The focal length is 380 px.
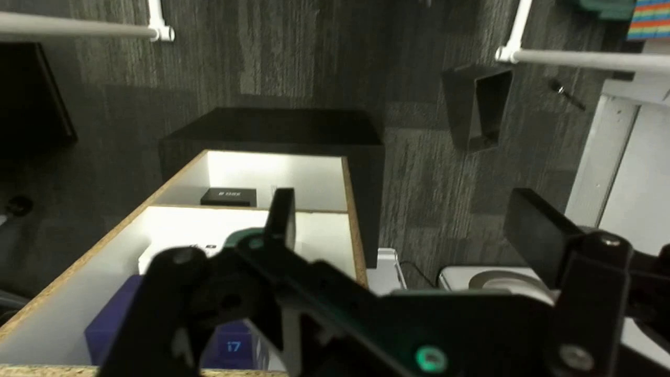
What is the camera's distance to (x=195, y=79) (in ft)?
4.273

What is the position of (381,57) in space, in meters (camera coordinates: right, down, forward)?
(0.149, -0.445, 1.286)

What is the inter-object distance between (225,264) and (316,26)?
1.267 metres

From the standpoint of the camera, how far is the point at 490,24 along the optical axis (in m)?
1.255

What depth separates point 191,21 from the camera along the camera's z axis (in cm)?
123.8

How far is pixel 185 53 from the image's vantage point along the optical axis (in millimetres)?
1274

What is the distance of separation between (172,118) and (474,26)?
1.069 metres

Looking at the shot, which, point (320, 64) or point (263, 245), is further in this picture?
point (320, 64)

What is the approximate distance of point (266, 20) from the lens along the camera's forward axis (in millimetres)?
1240

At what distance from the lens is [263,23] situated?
124.4cm

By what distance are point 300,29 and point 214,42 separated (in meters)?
0.285

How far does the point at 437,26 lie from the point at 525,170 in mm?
632

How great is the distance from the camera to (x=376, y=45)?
127.2 cm

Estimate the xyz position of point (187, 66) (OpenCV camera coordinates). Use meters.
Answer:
(-0.502, -0.415, 1.289)

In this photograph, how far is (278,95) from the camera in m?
1.325

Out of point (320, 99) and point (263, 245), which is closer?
point (263, 245)
